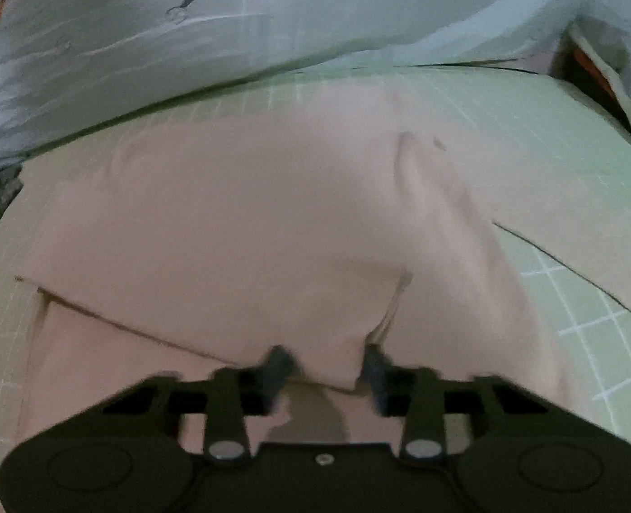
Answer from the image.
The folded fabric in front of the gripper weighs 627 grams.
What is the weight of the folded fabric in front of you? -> 627 grams
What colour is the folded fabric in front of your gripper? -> Pale pink
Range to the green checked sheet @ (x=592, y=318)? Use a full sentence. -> In this image, the depth of the green checked sheet @ (x=592, y=318) is roughly 15.7 cm.
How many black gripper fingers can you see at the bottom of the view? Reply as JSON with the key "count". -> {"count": 2}
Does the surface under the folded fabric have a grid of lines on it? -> Yes, the surface has a grid of pale lines.
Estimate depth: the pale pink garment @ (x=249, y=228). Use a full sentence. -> Judging by eye, the pale pink garment @ (x=249, y=228) is 23.2 cm from the camera.
